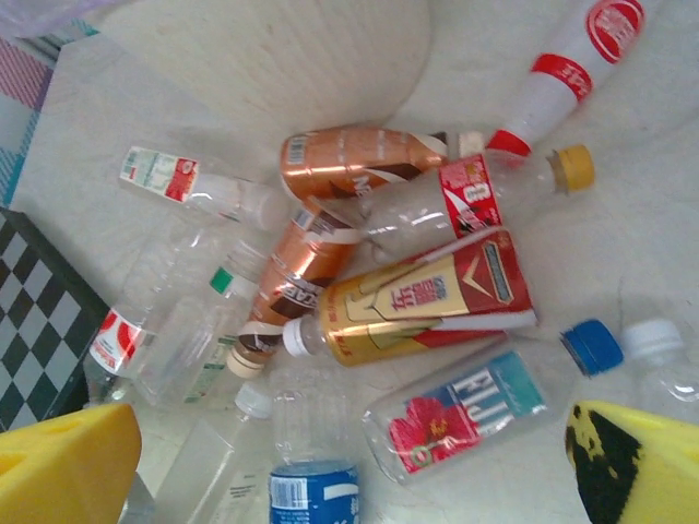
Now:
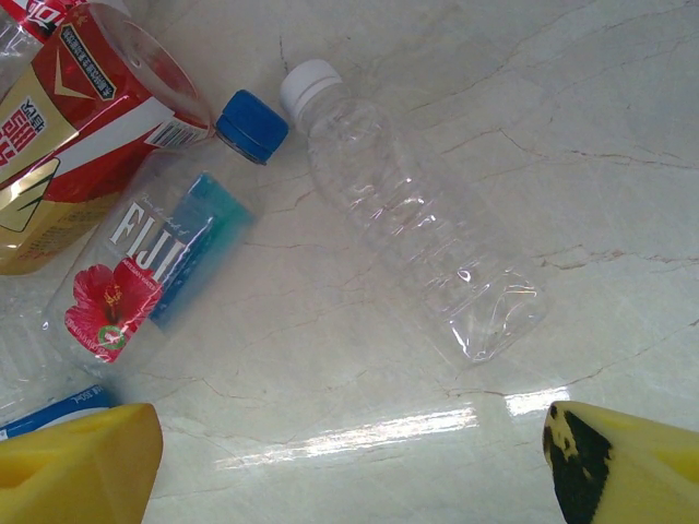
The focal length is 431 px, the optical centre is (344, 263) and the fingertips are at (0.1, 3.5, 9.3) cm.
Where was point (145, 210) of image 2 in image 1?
[494, 380]
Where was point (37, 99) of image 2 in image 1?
[447, 279]
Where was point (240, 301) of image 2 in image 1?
[506, 464]
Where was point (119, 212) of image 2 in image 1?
[466, 368]
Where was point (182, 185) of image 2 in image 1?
[533, 375]
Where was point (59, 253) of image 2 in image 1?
[378, 364]
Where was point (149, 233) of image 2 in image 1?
[490, 397]
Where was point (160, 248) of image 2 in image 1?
[493, 412]
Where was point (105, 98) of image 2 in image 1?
[501, 300]
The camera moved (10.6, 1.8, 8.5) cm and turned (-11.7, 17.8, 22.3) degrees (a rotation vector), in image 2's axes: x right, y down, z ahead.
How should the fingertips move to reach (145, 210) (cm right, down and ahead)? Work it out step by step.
In image 1: (494, 380)
Lens distortion: small
Without the rotation = (494, 380) rotated by (11.7, -17.8, -22.3) degrees = (369, 251)
Parallax in x = 369 - 145 = 224 px
Pixels from centre = 369 - 344 = 25 px
Depth = (focal length * move right - pixels from centre * move ahead) / parallax = (431 * 10.6 - 25 * 8.5) / 224 = (4568.6 - 212.5) / 224 = 4356.1 / 224 = 19.4 cm
Right of the camera = (x - centre x) * depth / focal length = (145 - 344) * 19.4 / 431 = -9.0 cm
Down from the camera = (y - centre y) * depth / focal length = (210 - 263) * 19.4 / 431 = -2.4 cm
From the fingertips = (right, down, depth) - fingertips = (-9.0, -2.4, 19.4) - (0.1, 3.5, 9.3) = (-9.1, -5.9, 10.1) cm
Is that point where the fingertips would close? no
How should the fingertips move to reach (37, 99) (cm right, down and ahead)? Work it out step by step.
In image 1: (447, 279)
Lens distortion: small
Without the rotation = (447, 279) rotated by (11.7, -17.8, -22.3) degrees = (296, 178)
Parallax in x = 296 - 37 = 259 px
Pixels from centre = 296 - 344 = -48 px
Depth = (focal length * move right - pixels from centre * move ahead) / parallax = (431 * 10.6 - (-48) * 8.5) / 259 = (4568.6 - (-408)) / 259 = 4976.6 / 259 = 19.2 cm
Right of the camera: about -13.9 cm
Down from the camera: about -7.4 cm
From the fingertips = (right, down, depth) - fingertips = (-13.9, -7.4, 19.2) - (0.1, 3.5, 9.3) = (-14.0, -10.9, 9.9) cm
Is that point where the fingertips would close? no
